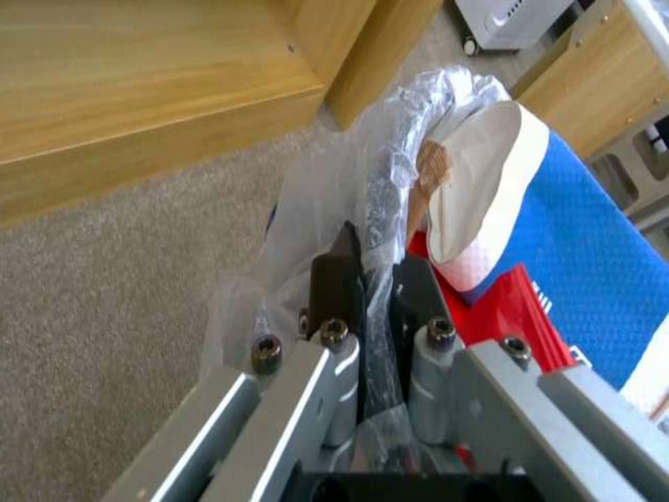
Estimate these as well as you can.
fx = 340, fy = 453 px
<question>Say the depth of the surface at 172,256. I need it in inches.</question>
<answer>18.5 in.</answer>
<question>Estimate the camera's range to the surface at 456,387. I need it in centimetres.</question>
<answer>8.5 cm.</answer>
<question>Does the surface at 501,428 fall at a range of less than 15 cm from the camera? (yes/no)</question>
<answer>Yes.</answer>
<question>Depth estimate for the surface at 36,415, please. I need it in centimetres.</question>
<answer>34.4 cm.</answer>
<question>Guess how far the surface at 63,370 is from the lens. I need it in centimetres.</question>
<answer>36.7 cm.</answer>
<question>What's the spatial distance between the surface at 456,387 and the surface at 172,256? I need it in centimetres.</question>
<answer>46.0 cm.</answer>
